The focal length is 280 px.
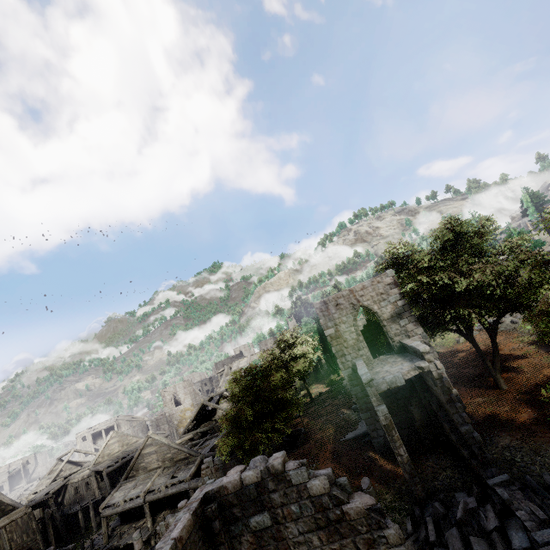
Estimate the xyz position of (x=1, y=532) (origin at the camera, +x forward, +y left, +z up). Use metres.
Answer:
(26.27, 26.14, -24.58)

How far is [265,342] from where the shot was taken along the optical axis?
77875mm

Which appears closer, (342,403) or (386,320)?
(386,320)

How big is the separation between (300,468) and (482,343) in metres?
24.1

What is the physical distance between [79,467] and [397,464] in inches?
2078

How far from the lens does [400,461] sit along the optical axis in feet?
43.3

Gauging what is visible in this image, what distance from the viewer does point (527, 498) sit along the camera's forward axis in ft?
34.6

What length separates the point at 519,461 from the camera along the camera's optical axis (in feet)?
42.2

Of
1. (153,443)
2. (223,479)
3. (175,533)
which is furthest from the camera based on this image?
(153,443)

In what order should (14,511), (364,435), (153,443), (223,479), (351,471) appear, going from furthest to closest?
1. (14,511)
2. (153,443)
3. (364,435)
4. (351,471)
5. (223,479)

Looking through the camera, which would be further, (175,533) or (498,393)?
(498,393)

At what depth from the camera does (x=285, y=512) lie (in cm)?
860

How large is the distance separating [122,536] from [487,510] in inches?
1041

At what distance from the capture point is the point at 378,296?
19188mm

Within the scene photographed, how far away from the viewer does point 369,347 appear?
78.5 feet

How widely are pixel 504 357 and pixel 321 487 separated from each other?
815 inches

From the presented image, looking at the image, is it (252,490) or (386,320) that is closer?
(252,490)

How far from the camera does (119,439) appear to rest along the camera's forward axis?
40.3 m

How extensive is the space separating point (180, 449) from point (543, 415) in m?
25.7

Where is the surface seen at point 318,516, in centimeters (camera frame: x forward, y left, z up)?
(840, -133, -739)

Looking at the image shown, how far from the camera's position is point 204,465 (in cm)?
1928

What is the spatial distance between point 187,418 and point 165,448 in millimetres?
33262

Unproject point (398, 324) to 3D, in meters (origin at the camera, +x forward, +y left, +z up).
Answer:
(18.61, -8.35, -3.34)
